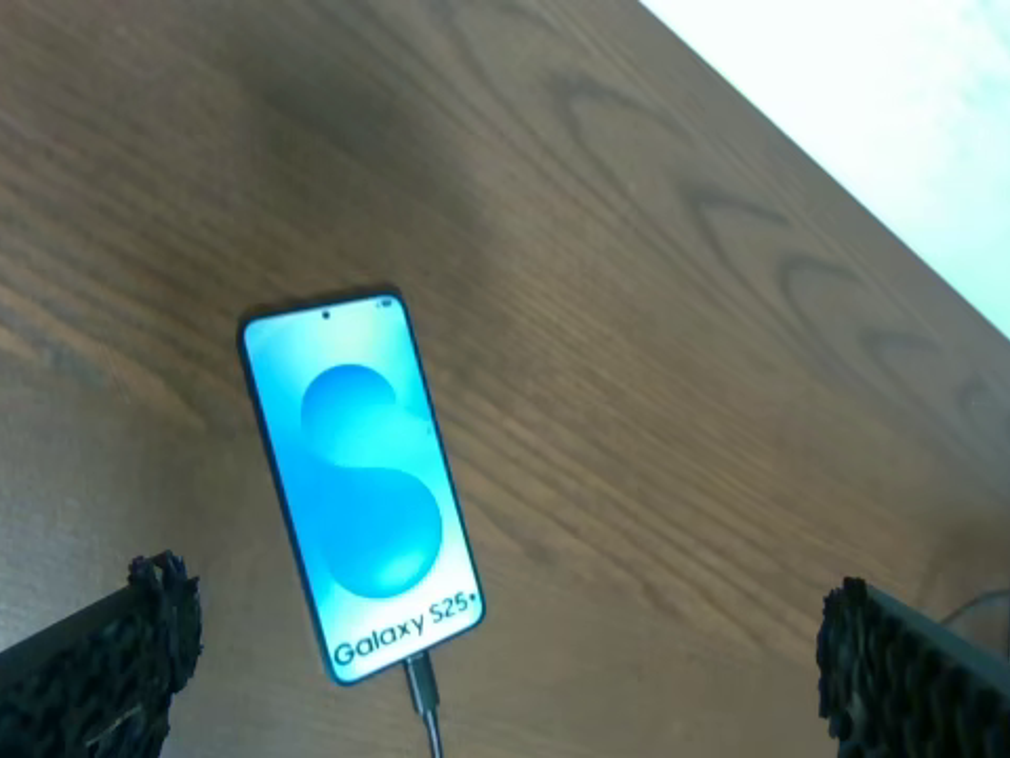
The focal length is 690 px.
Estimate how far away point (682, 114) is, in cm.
44.2
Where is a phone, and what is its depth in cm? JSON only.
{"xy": [331, 365], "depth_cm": 29.2}
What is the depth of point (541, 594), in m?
0.342
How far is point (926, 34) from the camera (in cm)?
40.0
